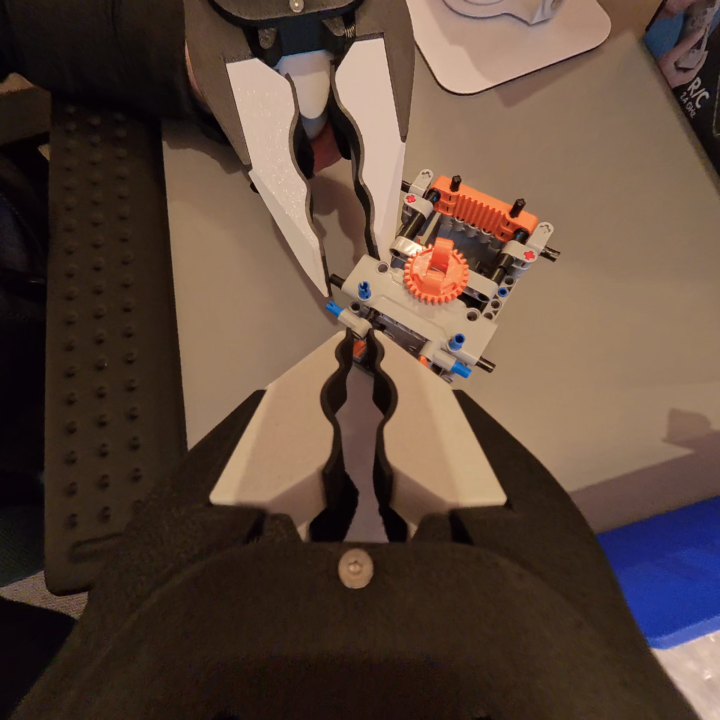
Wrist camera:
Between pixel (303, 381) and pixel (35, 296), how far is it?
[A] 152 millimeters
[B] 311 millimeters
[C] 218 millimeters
B
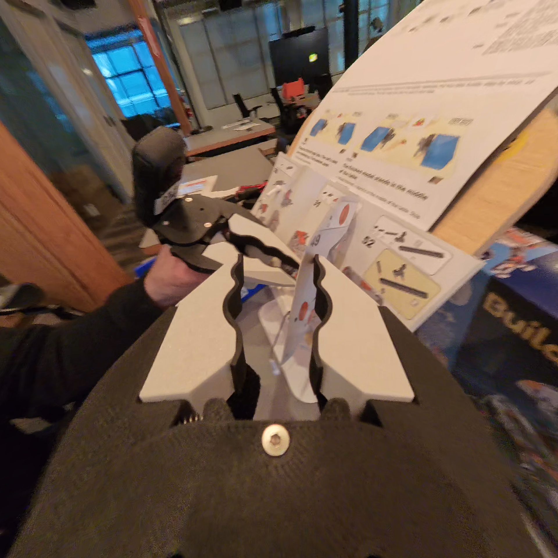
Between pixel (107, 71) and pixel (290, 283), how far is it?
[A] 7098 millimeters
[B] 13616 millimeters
A
